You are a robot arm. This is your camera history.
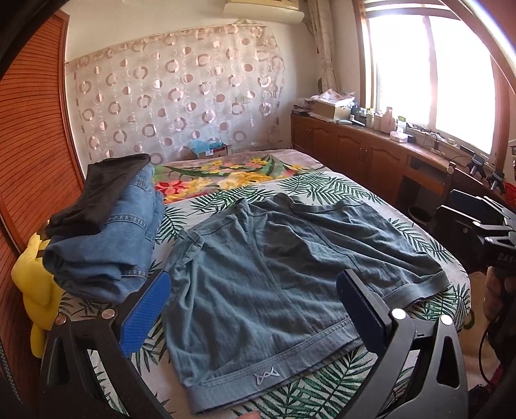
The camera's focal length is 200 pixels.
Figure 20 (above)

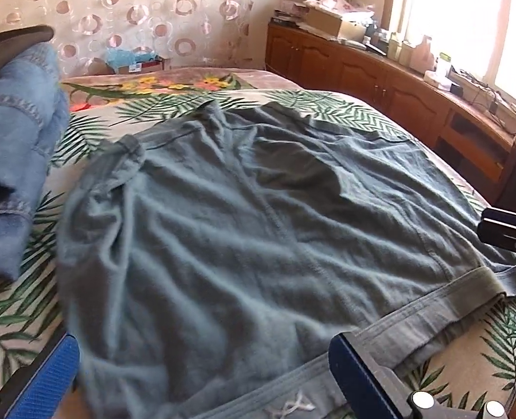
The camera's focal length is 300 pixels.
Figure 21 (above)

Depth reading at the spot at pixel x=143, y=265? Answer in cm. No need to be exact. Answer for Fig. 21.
16 cm
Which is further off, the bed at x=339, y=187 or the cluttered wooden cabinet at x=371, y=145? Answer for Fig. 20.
The cluttered wooden cabinet
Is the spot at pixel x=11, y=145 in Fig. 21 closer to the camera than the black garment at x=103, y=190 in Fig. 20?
Yes
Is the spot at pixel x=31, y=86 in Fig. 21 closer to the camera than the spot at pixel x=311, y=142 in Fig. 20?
Yes
